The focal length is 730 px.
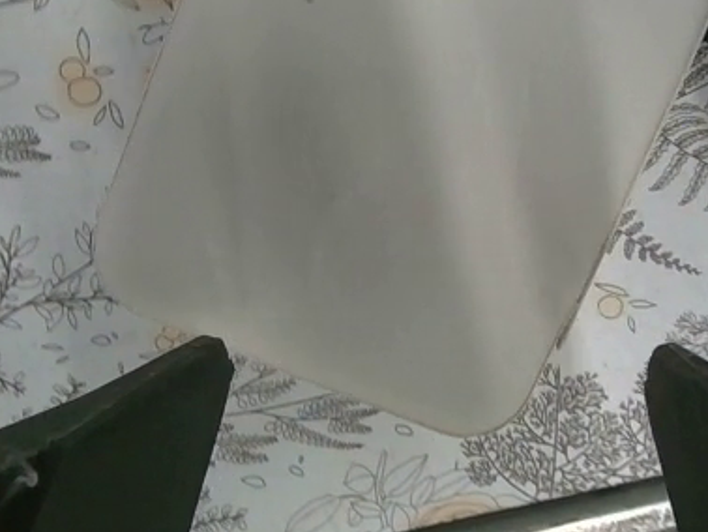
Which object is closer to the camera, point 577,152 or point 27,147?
point 577,152

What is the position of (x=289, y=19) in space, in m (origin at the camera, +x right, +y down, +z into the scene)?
(-0.013, -0.051, 0.154)

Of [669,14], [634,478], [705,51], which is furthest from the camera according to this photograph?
[634,478]

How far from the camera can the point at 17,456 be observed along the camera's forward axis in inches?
3.61

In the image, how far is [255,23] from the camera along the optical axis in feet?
0.508

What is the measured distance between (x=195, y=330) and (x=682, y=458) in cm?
10.5

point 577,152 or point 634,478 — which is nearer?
point 577,152

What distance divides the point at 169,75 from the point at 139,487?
0.086 meters

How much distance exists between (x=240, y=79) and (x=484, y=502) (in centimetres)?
14.4

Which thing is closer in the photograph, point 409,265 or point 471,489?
point 409,265

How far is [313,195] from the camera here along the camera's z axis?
0.159 m

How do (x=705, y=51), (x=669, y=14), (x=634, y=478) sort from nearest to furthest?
(x=669, y=14)
(x=705, y=51)
(x=634, y=478)

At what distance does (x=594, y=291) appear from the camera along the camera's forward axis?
208mm

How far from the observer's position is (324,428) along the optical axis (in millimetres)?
220

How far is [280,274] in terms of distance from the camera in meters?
0.163

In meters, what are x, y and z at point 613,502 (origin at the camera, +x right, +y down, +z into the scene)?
(0.081, 0.074, 0.218)

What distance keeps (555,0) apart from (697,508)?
103 millimetres

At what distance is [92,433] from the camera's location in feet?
0.331

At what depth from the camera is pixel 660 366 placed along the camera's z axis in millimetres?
140

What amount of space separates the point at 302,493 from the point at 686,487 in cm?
12.9

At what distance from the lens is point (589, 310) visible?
0.686ft

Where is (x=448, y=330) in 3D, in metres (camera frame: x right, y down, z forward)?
(0.022, 0.015, 0.163)

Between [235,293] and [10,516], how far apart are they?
0.085 m
